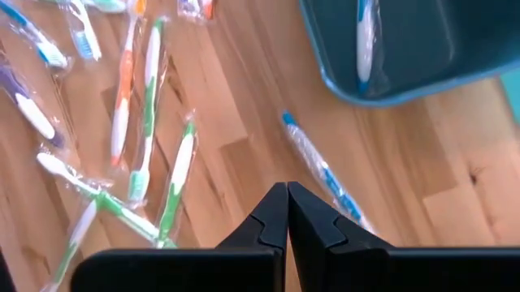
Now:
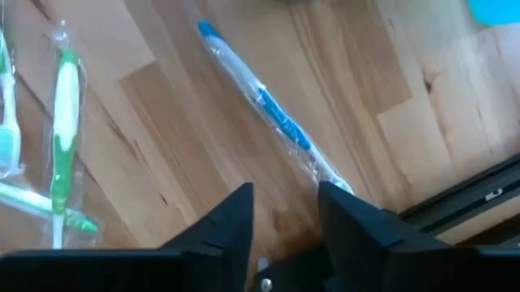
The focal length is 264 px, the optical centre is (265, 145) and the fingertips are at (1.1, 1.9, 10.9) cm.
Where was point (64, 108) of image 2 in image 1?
[181, 165]
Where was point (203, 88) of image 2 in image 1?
[278, 160]
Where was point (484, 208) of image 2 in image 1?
out of view
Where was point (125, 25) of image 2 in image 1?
[230, 111]
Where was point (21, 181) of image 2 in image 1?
[142, 212]
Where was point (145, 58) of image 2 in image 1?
[240, 134]
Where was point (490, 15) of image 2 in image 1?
out of view
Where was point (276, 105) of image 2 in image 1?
[335, 182]
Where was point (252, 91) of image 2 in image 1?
[317, 168]
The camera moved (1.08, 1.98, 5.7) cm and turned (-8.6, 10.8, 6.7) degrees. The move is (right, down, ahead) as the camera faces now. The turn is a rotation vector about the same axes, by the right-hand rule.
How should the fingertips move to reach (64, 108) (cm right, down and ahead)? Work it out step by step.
In image 1: (181, 165)
Lens distortion: small
Corrected for the turn = (181, 165) rotated by (8.6, -10.8, -6.7) degrees = (123, 139)
Parallax in x = 123 − 64 = 59 px
Pixels from centre = 123 − 265 = -142 px
Depth = (focal length × move right − pixels from centre × move ahead) ÷ parallax = (264 × 1.08 − (-142) × 5.7) ÷ 59 = (285.12 − (-809.4)) ÷ 59 = 1094.52 ÷ 59 = 18.6 cm
Right of the camera ≈ -14.4 cm
Down from the camera ≈ -2.7 cm
From the fingertips = (right, down, depth) − fingertips = (-14.4, -2.7, 18.6) − (1.1, 1.9, 10.9) = (-15.5, -4.6, 7.7) cm
Is that point where the fingertips would close? no
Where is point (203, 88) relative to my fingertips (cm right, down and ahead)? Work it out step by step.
In image 1: (278, 160)
Lens distortion: small
Corrected for the turn = (278, 160) rotated by (8.6, -10.8, -6.7) degrees = (227, 122)
Parallax in y = 122 − 88 = 34 px
Pixels from centre = 122 − 145 = -23 px
Depth = (focal length × move down − pixels from centre × move ahead) ÷ parallax = (264 × 1.98 − (-23) × 5.7) ÷ 34 = (522.72 − (-131.1)) ÷ 34 = 653.82 ÷ 34 = 19.2 cm
Right of the camera = (x − centre x) × depth ÷ focal length = (203 − 265) × 19.2 ÷ 264 = -4.5 cm
Down from the camera = (y − centre y) × depth ÷ focal length = (88 − 145) × 19.2 ÷ 264 = -4.1 cm
From the fingertips = (right, down, depth) − fingertips = (-4.5, -4.1, 19.2) − (1.1, 1.9, 10.9) = (-5.6, -6.0, 8.3) cm
Is that point where the fingertips would close? no
